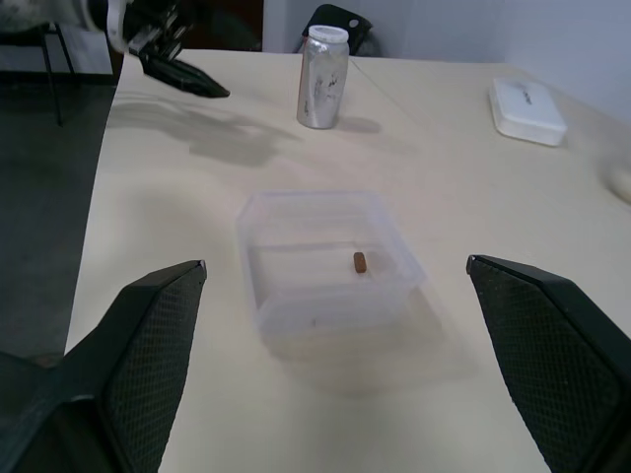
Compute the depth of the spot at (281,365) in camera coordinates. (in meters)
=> 0.218 meters
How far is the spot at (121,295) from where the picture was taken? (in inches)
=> 2.9 inches
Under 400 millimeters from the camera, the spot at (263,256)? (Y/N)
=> Y
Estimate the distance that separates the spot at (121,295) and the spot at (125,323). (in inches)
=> 0.4 inches
